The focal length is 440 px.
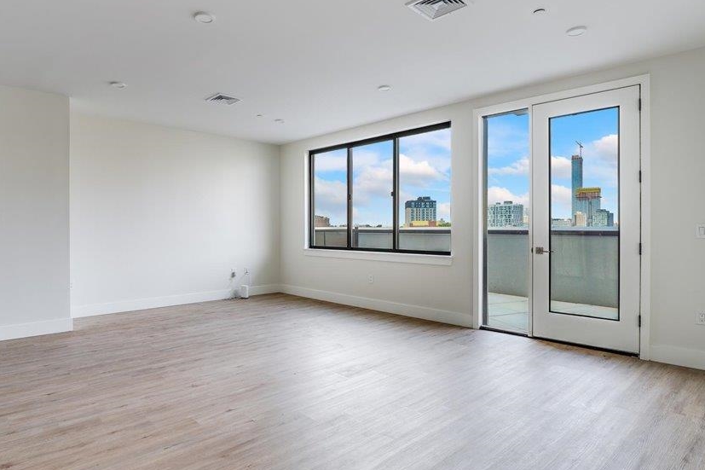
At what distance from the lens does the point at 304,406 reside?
9.44 ft

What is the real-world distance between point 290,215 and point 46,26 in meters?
5.03

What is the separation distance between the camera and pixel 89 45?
3482 mm

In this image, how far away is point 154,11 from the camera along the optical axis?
2956 mm

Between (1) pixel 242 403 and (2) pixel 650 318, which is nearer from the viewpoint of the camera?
(1) pixel 242 403

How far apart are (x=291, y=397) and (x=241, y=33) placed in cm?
273

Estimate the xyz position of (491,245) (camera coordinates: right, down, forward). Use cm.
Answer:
(161, 12, 533)

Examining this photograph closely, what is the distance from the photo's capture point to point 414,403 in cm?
297

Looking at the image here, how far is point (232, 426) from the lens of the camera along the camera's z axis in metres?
2.56

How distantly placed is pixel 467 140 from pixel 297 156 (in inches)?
131

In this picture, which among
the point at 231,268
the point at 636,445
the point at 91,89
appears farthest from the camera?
the point at 231,268

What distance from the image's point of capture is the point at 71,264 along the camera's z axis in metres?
5.51

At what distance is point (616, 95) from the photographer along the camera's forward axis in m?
4.29

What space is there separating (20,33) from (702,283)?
19.1 ft

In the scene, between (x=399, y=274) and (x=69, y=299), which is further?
(x=399, y=274)

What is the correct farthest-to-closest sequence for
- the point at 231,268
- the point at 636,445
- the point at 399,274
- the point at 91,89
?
the point at 231,268 > the point at 399,274 > the point at 91,89 > the point at 636,445

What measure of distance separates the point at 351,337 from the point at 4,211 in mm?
3942

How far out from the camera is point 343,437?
97.2 inches

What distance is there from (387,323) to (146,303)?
3.50m

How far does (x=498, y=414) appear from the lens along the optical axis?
2.85 metres

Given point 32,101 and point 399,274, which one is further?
point 399,274

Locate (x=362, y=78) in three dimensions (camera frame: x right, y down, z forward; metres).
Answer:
(0.09, -1.58, 4.50)

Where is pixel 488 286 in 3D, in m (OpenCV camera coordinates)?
(1.62, 0.62, 5.48)
